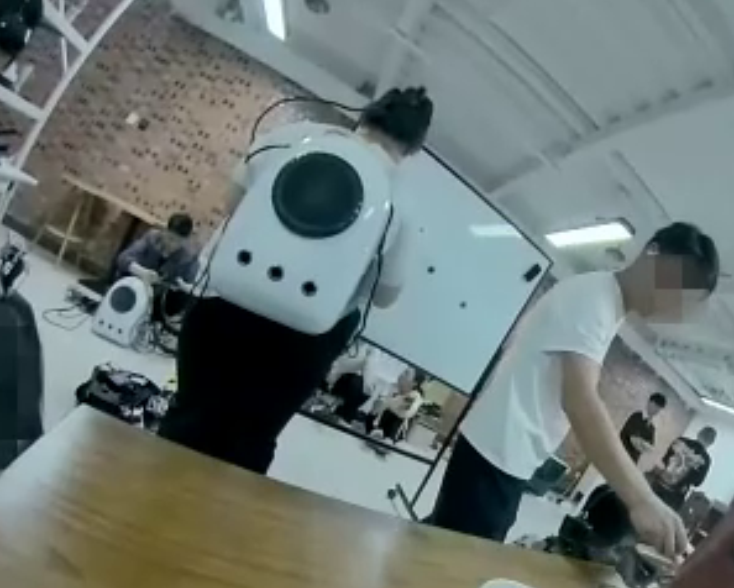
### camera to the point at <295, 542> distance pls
About 0.32m.

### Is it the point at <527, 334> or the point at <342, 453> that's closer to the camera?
The point at <527, 334>.

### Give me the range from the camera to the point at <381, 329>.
About 1.83m.

